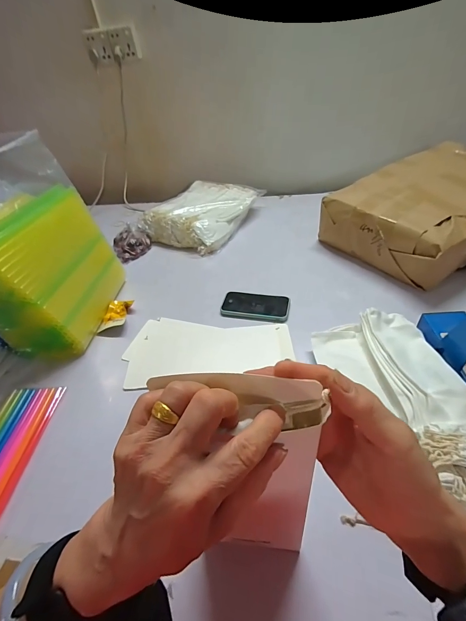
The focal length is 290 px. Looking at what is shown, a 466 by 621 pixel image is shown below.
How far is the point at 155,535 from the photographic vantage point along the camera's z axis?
0.534 ft

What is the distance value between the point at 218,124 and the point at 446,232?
93.9 centimetres

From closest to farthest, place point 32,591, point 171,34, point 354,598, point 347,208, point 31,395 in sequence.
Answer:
point 32,591, point 354,598, point 31,395, point 347,208, point 171,34

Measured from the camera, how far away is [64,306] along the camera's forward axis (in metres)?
0.595

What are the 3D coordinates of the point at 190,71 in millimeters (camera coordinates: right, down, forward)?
(-152, -863, 1064)

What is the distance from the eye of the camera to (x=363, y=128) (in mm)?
1420

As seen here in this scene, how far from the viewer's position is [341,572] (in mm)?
346

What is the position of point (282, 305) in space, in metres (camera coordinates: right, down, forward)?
(0.115, -0.011, 0.689)

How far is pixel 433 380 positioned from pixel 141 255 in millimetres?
816

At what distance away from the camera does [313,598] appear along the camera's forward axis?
0.335 m

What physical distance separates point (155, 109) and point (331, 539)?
1.358m

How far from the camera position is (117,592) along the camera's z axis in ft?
0.579

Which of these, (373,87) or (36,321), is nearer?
(36,321)

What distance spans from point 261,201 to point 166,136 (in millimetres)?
477

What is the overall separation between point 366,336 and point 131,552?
1.660 ft

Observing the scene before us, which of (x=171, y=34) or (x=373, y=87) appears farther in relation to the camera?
(x=373, y=87)

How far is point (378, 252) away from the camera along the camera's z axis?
2.357 feet

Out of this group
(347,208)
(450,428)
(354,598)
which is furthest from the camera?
(347,208)

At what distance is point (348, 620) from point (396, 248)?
0.642 meters

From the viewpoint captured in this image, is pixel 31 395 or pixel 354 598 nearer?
pixel 354 598

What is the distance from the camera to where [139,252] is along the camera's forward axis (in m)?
0.930

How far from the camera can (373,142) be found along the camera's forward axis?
56.44 inches

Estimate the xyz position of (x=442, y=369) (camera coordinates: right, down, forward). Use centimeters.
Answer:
(34.3, 9.6, 48.2)
